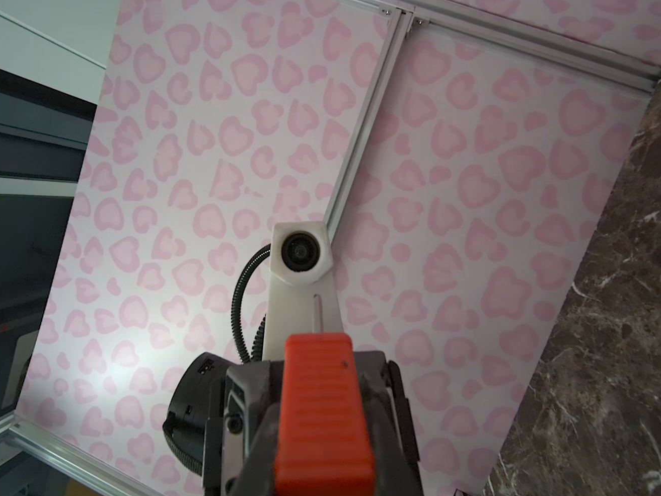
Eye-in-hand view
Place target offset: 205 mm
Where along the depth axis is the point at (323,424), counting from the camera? about 7.6 cm
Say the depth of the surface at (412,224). about 62.6 cm
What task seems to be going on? No clear task can be made out, as only robot or gripper parts are seen in front of a heart-patterned surface.
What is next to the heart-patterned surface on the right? A dark brown marbled surface
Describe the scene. A ribbed orange-red piece and dark gripper parts are in the foreground, with a pale mount holding a round black lens-like part beyond them. Behind is a surface patterned with pink hearts and divided by metal rails. A brown marbled surface is on the right, and dark panels are on the left.
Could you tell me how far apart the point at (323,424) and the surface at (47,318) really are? about 92.8 cm
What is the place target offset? 205 mm
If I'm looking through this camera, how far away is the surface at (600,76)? about 54.2 cm
